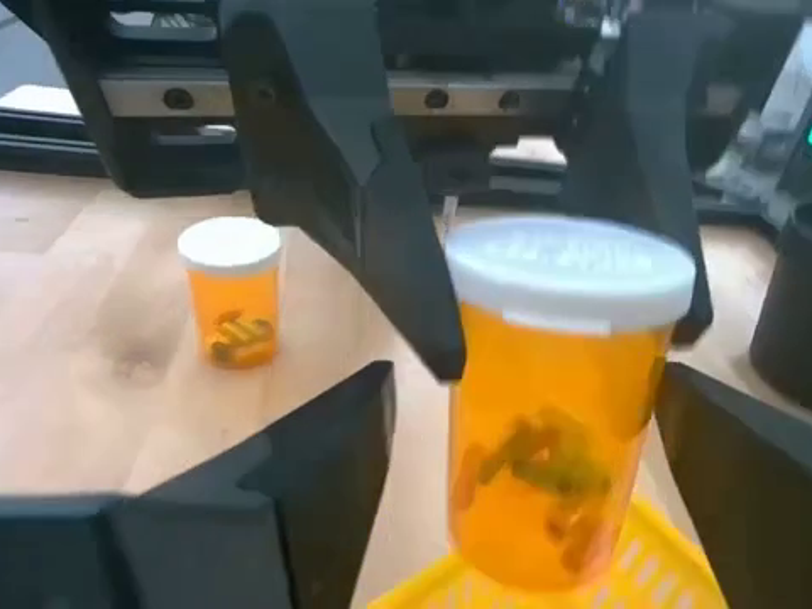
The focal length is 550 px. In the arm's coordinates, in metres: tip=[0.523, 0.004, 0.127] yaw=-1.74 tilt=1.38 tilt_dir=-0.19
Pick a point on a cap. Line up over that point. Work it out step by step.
Cap: at (570, 274)
Where the gripper would land: (526, 396)
Error right in the image ≈ 0.001 m
Error up in the image ≈ -0.004 m
Image right, in the arm's axes = (cos(yaw), sin(yaw)) = (cos(-1.74), sin(-1.74)) = (-0.168, -0.986)
Image up, in the arm's axes = (-sin(yaw), cos(yaw)) = (0.986, -0.168)
Move = error right · image right + error up · image up = 0.001 · (-0.168, -0.986) + (-0.004) · (0.986, -0.168) = (-0.004, 0.000) m
Goal = tip + move = (0.523, 0.004) + (-0.004, 0.000) = (0.519, 0.004) m
Distance to move = √((-0.004)² + 0.000²) = 0.004 m
Lined up to begin with (within 0.02 m)? 0.004 < 0.02, so yes
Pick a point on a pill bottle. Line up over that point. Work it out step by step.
Pill bottle: at (559, 425)
Where the gripper would land: (526, 396)
Error right in the image ≈ 0.004 m
Error up in the image ≈ -0.012 m
Image right, in the arm's axes = (cos(yaw), sin(yaw)) = (cos(-1.74), sin(-1.74)) = (-0.168, -0.986)
Image up, in the arm's axes = (-sin(yaw), cos(yaw)) = (0.986, -0.168)
Move = error right · image right + error up · image up = 0.004 · (-0.168, -0.986) + (-0.012) · (0.986, -0.168) = (-0.013, -0.002) m
Goal = tip + move = (0.523, 0.004) + (-0.013, -0.002) = (0.510, 0.002) m
Distance to move = √((-0.013)² + (-0.002)²) = 0.013 m
Lined up to begin with (within 0.02 m)? 0.013 < 0.02, so yes
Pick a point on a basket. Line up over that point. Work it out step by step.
Basket: at (645, 567)
Where the gripper would land: (526, 396)
Error right in the image ≈ 0.064 m
Error up in the image ≈ 0.030 m, after correcting for the viewing angle (in raw pixels, the point is below the landing spot)
Image right, in the arm's axes = (cos(yaw), sin(yaw)) = (cos(-1.74), sin(-1.74)) = (-0.168, -0.986)
Image up, in the arm's axes = (-sin(yaw), cos(yaw)) = (0.986, -0.168)
Move = error right · image right + error up · image up = 0.064 · (-0.168, -0.986) + 0.030 · (0.986, -0.168) = (0.019, -0.068) m
Goal = tip + move = (0.523, 0.004) + (0.019, -0.068) = (0.542, -0.064) m
Distance to move = √(0.019² + (-0.068)²) = 0.071 m
Lined up to begin with (within 0.02 m)? 0.071 ≥ 0.02, so no
